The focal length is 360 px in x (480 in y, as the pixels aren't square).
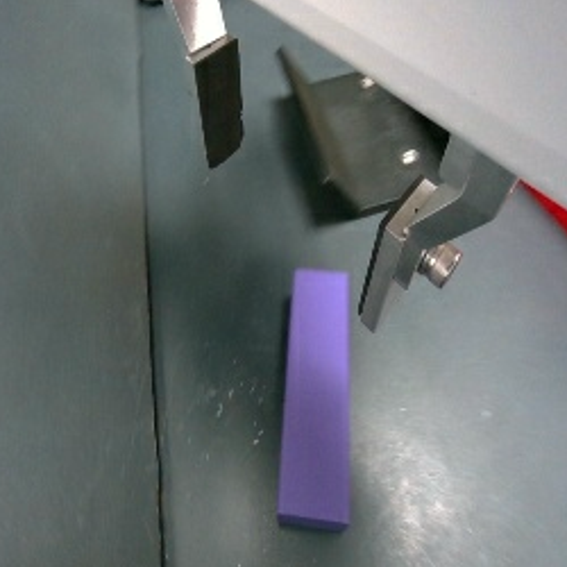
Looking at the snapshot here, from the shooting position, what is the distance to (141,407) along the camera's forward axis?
0.181 m

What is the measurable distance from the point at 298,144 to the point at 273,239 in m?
0.077

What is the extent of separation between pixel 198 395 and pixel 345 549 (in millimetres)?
96

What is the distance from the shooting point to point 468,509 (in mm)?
171

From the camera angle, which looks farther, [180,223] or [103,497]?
[180,223]

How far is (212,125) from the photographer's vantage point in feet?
0.538

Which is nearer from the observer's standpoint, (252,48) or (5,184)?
(5,184)

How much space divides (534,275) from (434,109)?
206 millimetres

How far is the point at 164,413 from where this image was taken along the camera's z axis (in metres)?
0.195

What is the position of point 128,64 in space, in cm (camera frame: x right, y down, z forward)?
(-14.3, -15.1, 32.0)

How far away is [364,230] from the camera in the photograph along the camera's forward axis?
0.813 ft

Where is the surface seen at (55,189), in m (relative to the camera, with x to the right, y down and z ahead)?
(-0.134, -0.042, 0.204)

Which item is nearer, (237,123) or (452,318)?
(237,123)

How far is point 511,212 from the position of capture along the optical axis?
25.1 centimetres

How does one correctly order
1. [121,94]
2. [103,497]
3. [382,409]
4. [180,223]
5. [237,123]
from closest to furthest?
[103,497] < [237,123] < [382,409] < [180,223] < [121,94]

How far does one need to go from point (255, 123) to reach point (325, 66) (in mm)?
88

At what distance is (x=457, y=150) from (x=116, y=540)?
6.58 inches

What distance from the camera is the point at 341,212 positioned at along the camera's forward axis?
255 millimetres

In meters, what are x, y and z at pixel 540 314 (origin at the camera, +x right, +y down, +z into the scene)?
(0.155, 0.014, 0.215)

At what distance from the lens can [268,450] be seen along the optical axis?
18.5 cm

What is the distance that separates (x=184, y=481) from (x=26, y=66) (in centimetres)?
22.9

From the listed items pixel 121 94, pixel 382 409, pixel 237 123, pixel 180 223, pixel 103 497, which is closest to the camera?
pixel 103 497

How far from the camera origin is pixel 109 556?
0.467 feet
